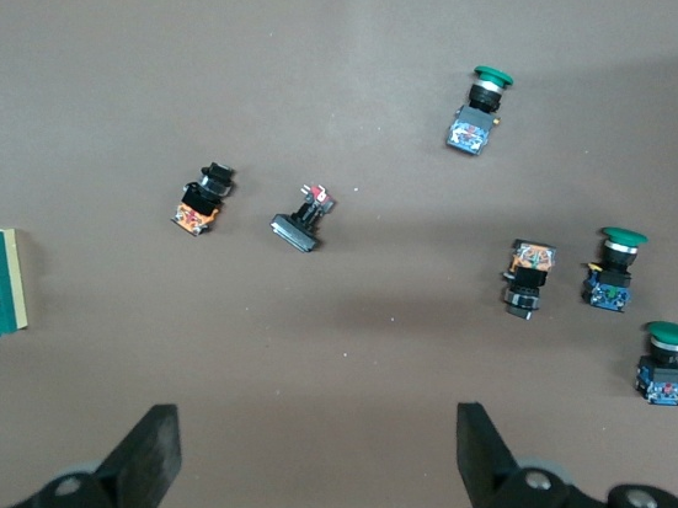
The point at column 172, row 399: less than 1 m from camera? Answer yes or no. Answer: Yes.
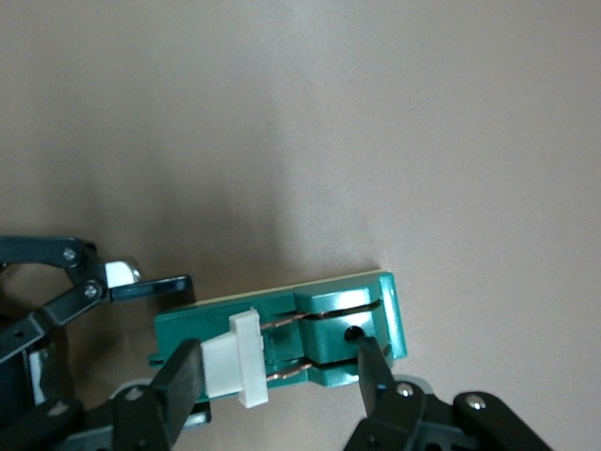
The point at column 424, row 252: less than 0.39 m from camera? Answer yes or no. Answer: Yes.
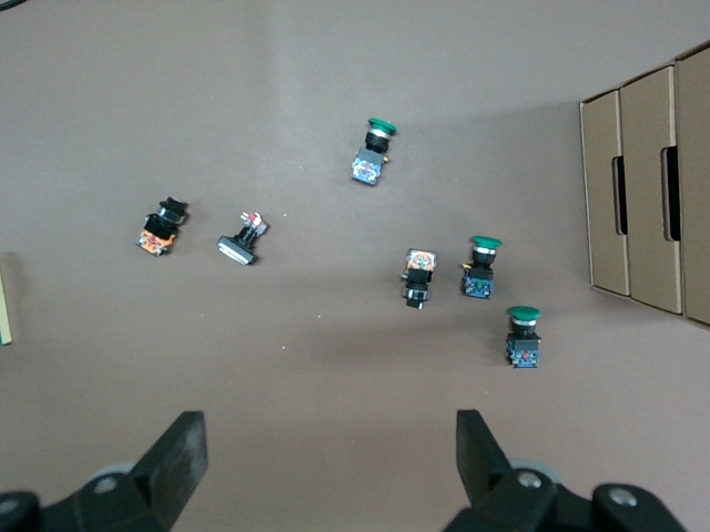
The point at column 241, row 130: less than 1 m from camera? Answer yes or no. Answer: Yes.
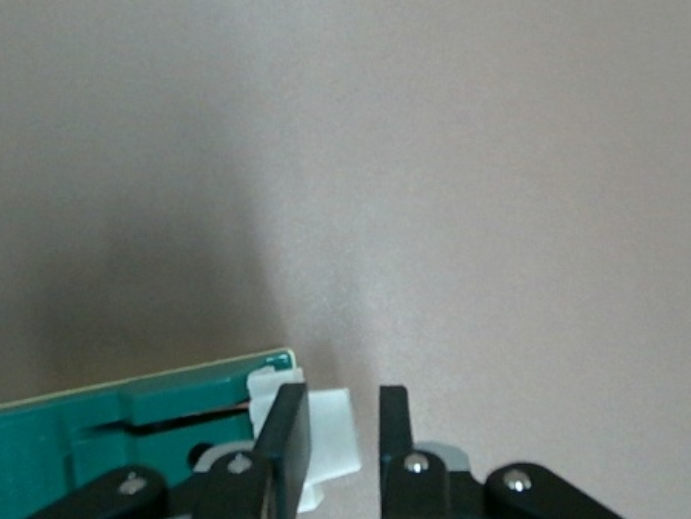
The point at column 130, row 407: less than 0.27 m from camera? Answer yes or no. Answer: Yes.
